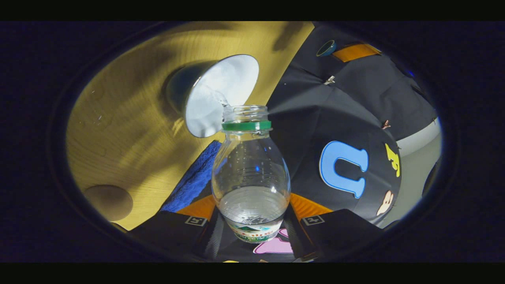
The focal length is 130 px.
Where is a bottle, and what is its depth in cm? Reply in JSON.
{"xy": [251, 184], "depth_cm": 8.5}
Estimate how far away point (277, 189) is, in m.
0.087
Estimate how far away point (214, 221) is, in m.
0.083
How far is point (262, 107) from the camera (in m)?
0.082
